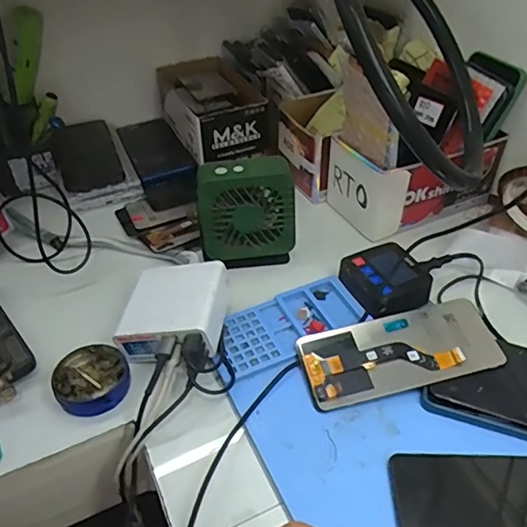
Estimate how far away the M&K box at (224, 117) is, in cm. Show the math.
Edge pixels: (161, 110), (276, 110)
True span ≈ 16.0 cm
Apparent span = 276 - 161 = 115 px
Focal length ≈ 520 px
Depth = focal length * true span / apparent span = 520 * 16.0 / 115 = 72.3 cm
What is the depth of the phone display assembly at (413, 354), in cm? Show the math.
Edge pixels: (305, 377), (490, 330)
True span ≈ 16.3 cm
Apparent span = sqrt((490 - 305)^2 + (377 - 330)^2) = 191 px
Depth = focal length * true span / apparent span = 520 * 16.3 / 191 = 44.4 cm
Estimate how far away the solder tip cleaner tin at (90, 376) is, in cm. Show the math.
Edge pixels: (51, 380), (130, 380)
True span ≈ 6.8 cm
Apparent span = 130 - 51 = 79 px
Depth = focal length * true span / apparent span = 520 * 6.8 / 79 = 44.8 cm
